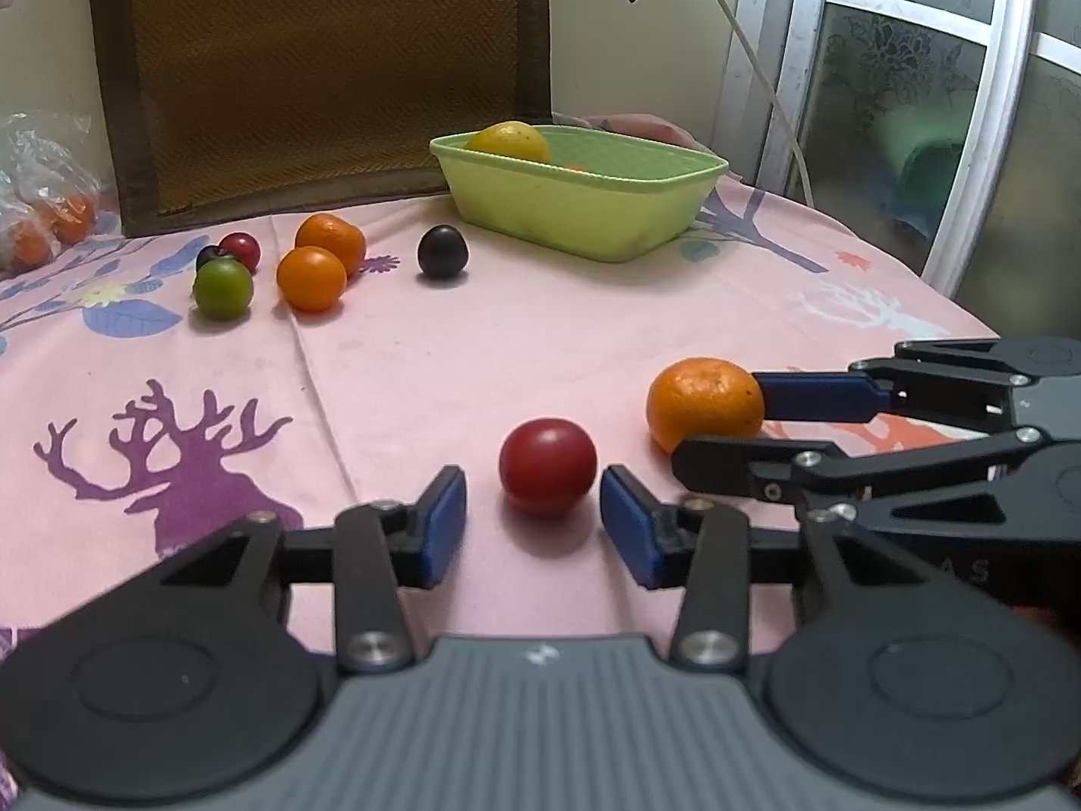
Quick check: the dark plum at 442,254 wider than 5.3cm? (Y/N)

N

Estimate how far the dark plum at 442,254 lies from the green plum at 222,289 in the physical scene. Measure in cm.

11.3

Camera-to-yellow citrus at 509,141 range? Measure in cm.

35.3

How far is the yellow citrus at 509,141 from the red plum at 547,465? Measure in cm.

26.5

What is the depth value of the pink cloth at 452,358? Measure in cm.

23.2

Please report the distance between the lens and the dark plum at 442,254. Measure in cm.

28.5

